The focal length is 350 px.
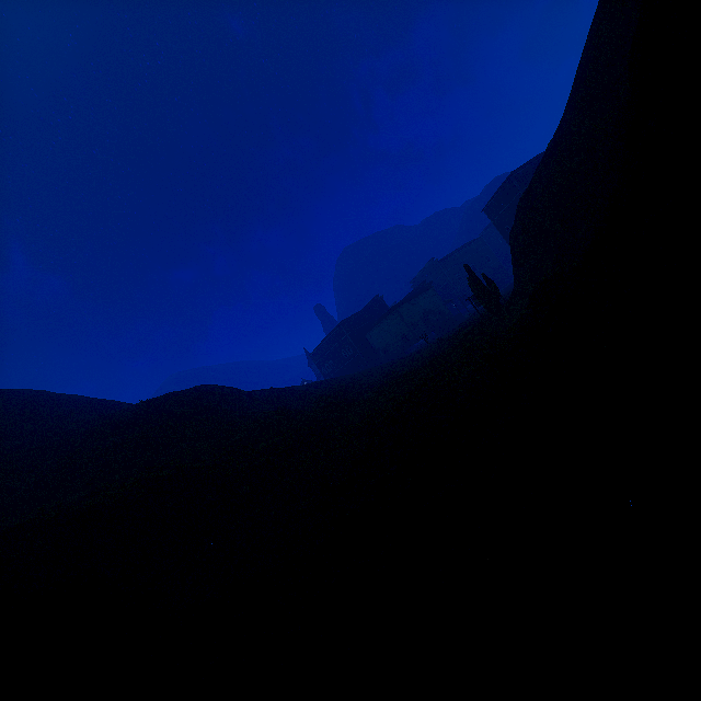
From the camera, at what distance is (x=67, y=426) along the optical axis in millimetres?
29438

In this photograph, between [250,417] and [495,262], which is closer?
[250,417]

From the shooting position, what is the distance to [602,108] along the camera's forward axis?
48.6 feet

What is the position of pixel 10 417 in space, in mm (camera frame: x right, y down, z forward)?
(-28791, 5703, 29672)

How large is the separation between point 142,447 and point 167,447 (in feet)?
5.18

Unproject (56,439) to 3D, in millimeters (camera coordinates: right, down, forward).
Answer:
(-20688, 6280, 24656)

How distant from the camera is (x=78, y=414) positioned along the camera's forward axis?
109ft

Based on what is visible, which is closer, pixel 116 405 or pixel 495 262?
pixel 116 405

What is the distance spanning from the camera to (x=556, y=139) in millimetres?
18734

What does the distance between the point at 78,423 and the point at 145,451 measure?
48.6 feet

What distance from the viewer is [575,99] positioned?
1708cm

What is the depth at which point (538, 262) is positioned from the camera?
18.9 m

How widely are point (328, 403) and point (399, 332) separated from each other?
32.9 meters

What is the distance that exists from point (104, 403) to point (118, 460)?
1992cm

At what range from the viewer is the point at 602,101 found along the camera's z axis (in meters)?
14.9

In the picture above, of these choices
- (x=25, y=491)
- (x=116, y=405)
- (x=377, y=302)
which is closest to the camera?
(x=25, y=491)

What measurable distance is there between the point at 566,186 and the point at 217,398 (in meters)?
28.9

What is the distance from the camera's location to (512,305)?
20.0 meters

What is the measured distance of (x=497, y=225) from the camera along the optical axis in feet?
158

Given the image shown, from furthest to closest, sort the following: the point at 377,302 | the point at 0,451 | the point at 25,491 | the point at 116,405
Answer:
the point at 377,302
the point at 116,405
the point at 0,451
the point at 25,491

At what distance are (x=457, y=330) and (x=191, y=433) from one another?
27.3 metres

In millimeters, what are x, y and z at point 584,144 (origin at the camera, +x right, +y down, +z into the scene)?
(10195, -9002, 15281)

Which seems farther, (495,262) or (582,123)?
(495,262)
